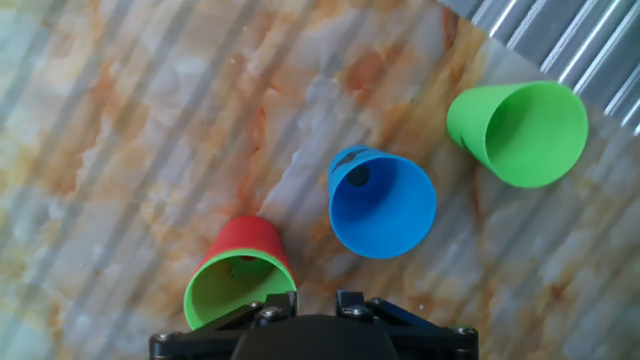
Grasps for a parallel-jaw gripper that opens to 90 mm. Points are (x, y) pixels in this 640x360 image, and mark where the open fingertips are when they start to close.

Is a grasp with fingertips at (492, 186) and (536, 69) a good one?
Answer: Yes

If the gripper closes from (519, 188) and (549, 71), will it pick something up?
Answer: Yes

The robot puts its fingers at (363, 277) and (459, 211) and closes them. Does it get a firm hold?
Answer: No

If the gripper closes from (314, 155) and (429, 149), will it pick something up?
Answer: No

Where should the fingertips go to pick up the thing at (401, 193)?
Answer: [[325, 231], [422, 159]]

